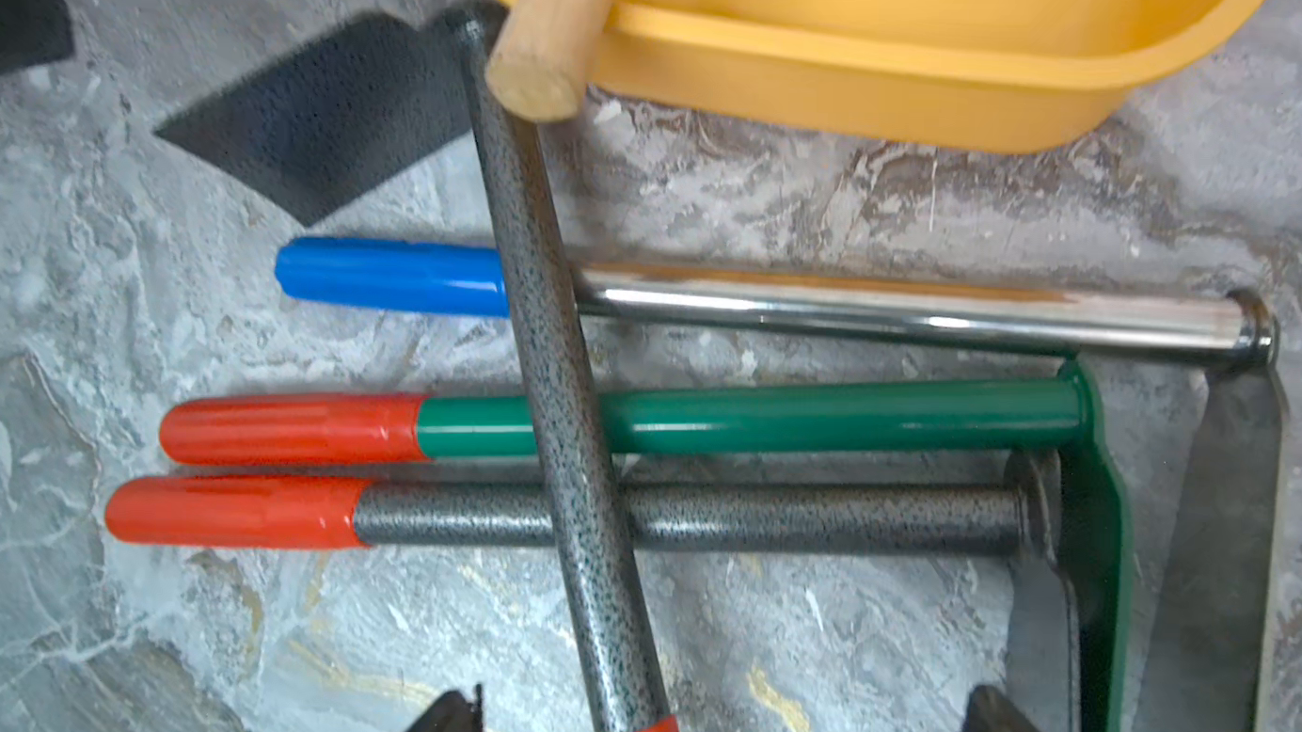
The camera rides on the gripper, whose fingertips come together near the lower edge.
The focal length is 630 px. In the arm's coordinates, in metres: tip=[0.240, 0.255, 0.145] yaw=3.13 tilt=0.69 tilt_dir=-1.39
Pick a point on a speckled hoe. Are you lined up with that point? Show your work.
Speckled hoe: pixel (558, 358)
Where the gripper would land, going straight down: (785, 601)
Gap right in the picture ≈ -0.069 m
Gap up in the picture ≈ 0.075 m
Picture right, in the arm's axes = (cos(yaw), sin(yaw)) = (cos(3.13), sin(3.13)) = (-1.000, 0.012)
Picture up, in the arm's axes = (-sin(yaw), cos(yaw)) = (-0.012, -1.000)
Move = gap right × picture right + gap up × picture up = -0.069 × (-1.000, 0.012) + 0.075 × (-0.012, -1.000) = (0.068, -0.076) m
Target = tip + move = (0.240, 0.255) + (0.068, -0.076) = (0.308, 0.179) m
Distance to move = √(0.068² + (-0.076)²) = 0.102 m
Lined up (within 0.02 m)? 0.102 ≥ 0.02, so no
